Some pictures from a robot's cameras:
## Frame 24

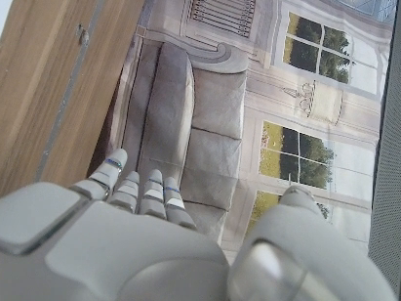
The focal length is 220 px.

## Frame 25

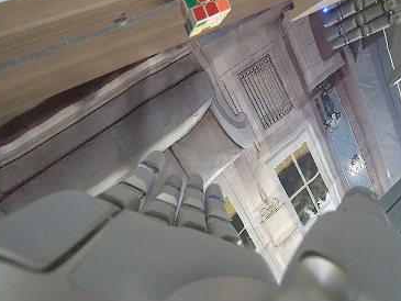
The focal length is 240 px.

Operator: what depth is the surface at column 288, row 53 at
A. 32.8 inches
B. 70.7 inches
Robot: A. 32.8 inches
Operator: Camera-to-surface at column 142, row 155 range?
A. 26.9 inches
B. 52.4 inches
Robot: A. 26.9 inches
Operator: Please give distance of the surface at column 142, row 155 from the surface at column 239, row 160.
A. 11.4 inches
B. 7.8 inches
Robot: A. 11.4 inches
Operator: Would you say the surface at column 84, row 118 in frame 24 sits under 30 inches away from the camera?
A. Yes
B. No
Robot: A. Yes
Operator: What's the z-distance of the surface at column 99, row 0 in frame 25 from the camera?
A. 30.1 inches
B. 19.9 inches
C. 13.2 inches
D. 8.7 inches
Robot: C. 13.2 inches
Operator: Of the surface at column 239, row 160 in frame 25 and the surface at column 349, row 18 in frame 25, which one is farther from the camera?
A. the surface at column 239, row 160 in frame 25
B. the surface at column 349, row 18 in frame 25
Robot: A. the surface at column 239, row 160 in frame 25
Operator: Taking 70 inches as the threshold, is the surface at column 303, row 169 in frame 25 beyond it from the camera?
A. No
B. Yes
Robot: A. No
